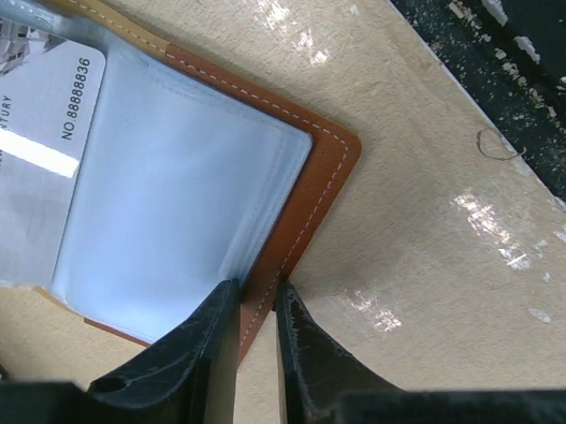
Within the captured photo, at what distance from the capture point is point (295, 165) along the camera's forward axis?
4.99 inches

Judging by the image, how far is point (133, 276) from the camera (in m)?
0.148

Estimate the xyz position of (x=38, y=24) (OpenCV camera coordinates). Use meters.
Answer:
(-0.064, -0.049, 0.120)

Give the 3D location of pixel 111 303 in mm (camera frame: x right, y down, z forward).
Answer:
(-58, 31, 154)

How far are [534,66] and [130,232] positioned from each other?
0.119 meters

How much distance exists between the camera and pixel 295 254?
0.141 meters

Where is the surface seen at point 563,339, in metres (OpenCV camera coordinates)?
(0.086, 0.039, 0.140)

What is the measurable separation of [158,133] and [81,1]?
41 millimetres

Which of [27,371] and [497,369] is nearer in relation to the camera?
[497,369]

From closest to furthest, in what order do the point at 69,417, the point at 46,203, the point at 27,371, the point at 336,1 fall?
the point at 69,417 → the point at 336,1 → the point at 46,203 → the point at 27,371

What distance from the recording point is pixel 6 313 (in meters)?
0.179

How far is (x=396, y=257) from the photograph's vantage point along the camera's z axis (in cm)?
14.0

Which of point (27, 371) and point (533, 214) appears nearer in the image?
point (533, 214)

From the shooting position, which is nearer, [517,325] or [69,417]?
[69,417]

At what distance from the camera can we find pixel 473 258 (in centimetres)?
13.5

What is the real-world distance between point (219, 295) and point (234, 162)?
3.7 cm

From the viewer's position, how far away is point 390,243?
13.8 cm

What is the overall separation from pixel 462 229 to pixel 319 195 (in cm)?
4.2

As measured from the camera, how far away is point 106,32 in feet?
0.404

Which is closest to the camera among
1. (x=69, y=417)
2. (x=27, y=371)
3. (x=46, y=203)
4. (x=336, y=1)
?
(x=69, y=417)

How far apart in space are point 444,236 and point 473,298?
0.91 inches

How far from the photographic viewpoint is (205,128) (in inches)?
4.94

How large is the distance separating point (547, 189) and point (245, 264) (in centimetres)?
8.8
